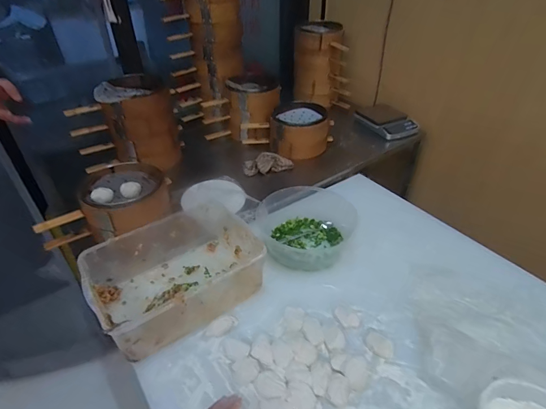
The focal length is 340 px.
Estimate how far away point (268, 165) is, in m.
1.094
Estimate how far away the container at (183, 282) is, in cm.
69.7
